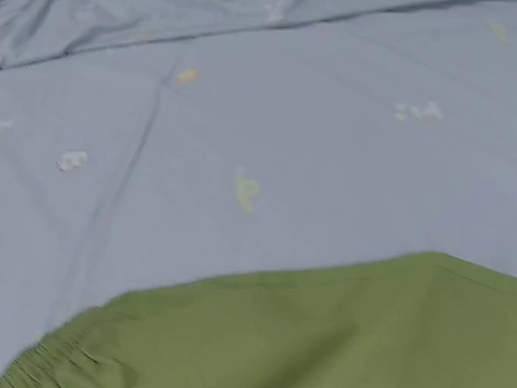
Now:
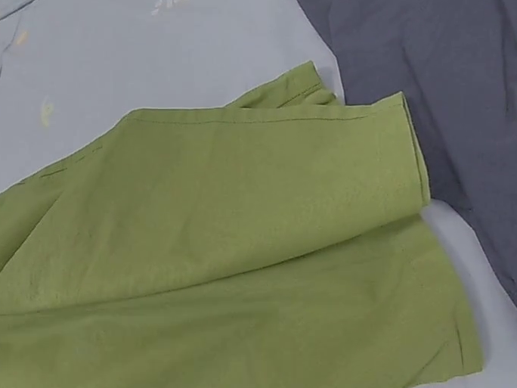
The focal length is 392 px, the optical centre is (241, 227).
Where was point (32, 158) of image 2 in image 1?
[227, 248]
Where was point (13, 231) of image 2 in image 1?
[248, 372]
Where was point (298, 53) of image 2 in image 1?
out of view
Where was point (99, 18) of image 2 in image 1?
[312, 94]
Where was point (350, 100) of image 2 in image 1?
out of view
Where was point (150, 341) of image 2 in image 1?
out of view
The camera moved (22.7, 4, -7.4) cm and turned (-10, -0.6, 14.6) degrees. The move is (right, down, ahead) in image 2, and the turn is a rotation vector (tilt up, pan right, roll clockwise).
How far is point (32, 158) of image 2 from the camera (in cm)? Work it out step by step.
In image 1: (227, 248)
Lens distortion: too large to triangulate
Estimated depth ≈ 41.0 cm
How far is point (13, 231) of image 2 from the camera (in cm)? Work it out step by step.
In image 1: (248, 372)
Lens distortion: too large to triangulate
Estimated depth ≈ 31.9 cm
